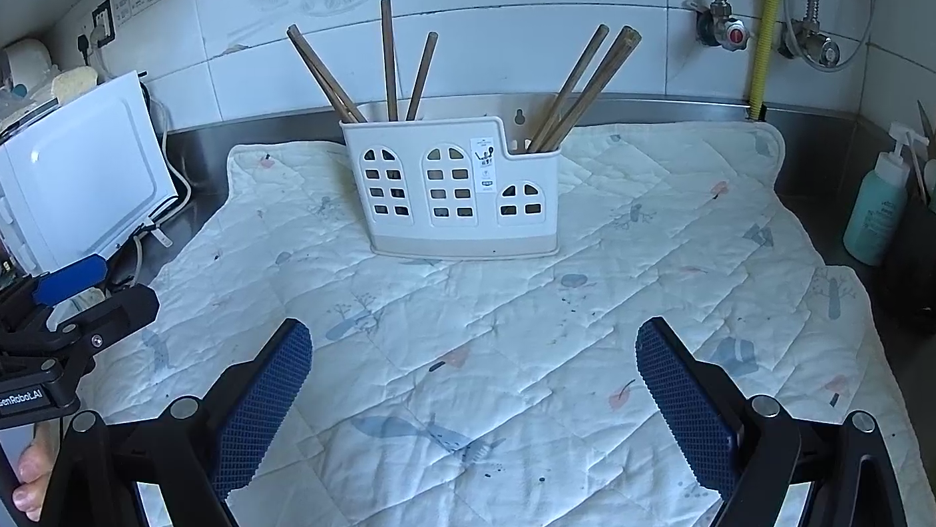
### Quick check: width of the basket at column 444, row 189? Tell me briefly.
About 0.186 metres across.

